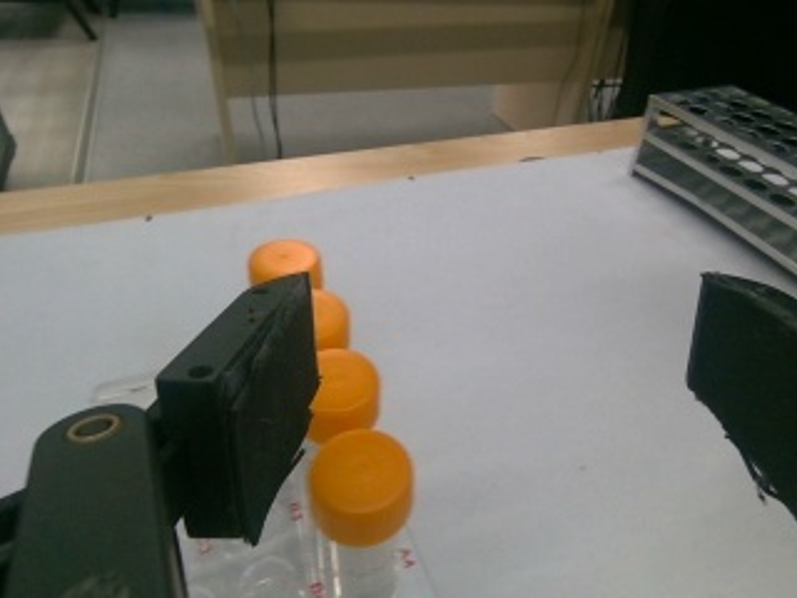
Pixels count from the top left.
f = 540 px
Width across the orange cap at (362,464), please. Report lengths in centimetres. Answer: 2.0
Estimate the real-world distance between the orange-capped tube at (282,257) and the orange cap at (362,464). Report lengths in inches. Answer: 2.9
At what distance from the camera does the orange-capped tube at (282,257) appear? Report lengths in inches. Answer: 6.2
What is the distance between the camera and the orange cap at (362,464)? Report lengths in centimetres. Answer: 10.7
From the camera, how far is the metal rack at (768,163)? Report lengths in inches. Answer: 14.9
